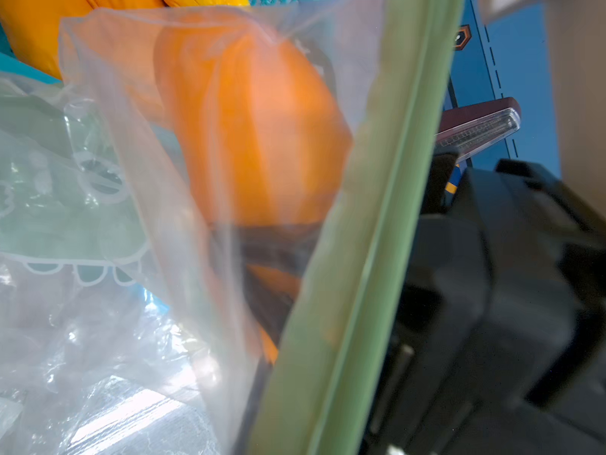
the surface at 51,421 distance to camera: 8.3 in
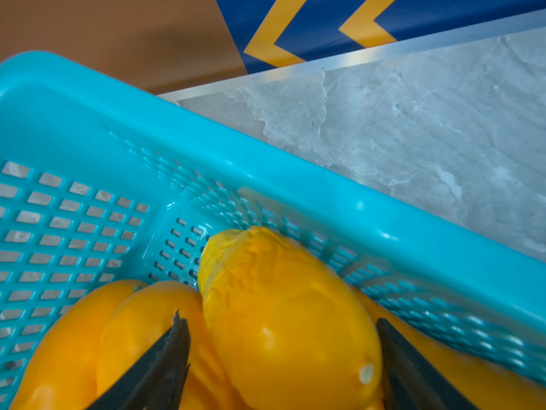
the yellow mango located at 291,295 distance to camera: 3.0 in
